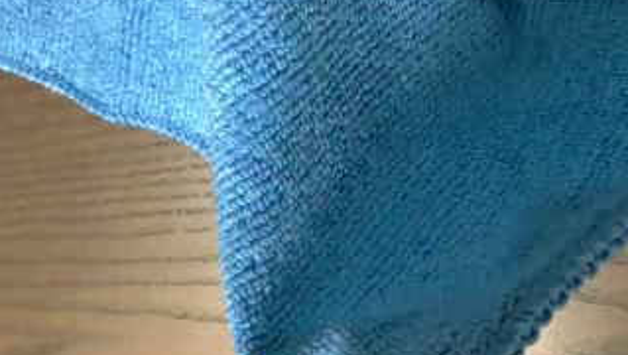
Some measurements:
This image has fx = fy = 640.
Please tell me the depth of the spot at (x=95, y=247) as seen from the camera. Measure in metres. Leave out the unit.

0.203

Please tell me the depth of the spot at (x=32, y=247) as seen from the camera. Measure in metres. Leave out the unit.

0.212

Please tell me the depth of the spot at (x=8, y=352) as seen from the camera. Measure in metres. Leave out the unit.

0.237

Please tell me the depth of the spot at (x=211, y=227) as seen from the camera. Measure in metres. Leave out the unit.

0.186

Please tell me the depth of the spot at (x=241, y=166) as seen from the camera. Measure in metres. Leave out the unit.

0.126

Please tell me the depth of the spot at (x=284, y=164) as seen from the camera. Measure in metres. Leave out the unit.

0.125

